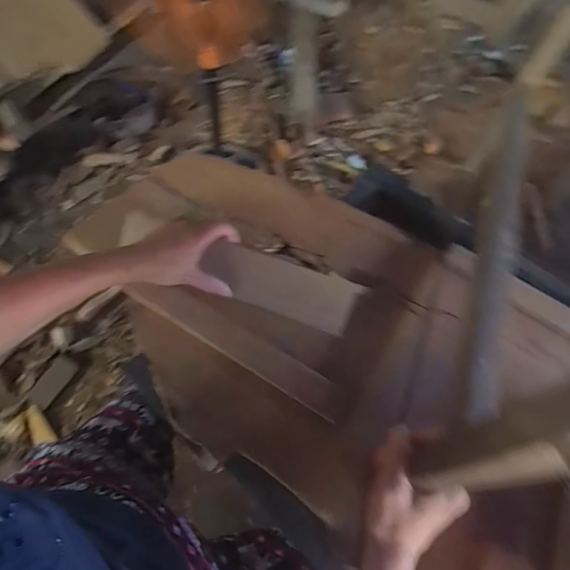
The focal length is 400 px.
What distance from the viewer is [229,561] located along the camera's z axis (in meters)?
0.48

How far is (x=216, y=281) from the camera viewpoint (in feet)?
1.68

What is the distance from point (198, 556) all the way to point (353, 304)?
0.33 metres

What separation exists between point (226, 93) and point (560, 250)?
152.9cm

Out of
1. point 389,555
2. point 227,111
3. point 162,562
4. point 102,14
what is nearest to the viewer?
point 389,555

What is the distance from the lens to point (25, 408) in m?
1.16

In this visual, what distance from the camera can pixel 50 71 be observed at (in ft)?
4.99

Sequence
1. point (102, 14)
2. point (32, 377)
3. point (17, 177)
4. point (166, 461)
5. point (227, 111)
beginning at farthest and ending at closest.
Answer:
point (102, 14) > point (227, 111) > point (17, 177) > point (32, 377) > point (166, 461)

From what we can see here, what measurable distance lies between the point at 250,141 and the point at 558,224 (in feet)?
4.31

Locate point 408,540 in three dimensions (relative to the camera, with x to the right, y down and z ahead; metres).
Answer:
(0.101, 0.209, 0.327)

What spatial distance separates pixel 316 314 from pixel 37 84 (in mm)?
1619

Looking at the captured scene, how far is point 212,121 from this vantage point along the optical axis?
1.83 metres

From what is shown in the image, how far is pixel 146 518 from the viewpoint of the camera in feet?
1.30

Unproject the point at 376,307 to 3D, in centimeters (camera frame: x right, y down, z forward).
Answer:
(12.5, 3.0, 54.4)

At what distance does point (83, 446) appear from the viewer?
549 mm

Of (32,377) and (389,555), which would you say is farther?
(32,377)

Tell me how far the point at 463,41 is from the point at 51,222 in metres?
2.19

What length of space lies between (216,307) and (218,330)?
1.29 inches

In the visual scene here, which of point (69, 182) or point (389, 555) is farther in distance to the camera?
point (69, 182)

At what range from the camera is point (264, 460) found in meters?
0.44

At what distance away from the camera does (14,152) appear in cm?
153.5

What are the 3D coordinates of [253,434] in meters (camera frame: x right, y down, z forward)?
(-0.036, 0.168, 0.449)

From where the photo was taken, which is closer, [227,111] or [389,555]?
[389,555]
